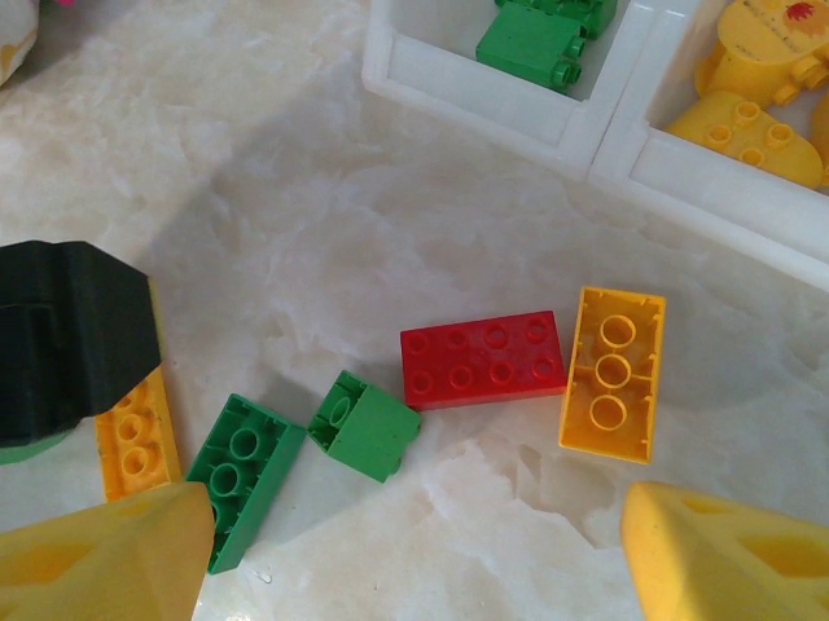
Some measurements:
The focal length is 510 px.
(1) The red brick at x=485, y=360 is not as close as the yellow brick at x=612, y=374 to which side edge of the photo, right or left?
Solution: Right.
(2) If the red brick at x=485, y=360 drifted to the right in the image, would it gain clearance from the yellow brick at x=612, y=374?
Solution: No.
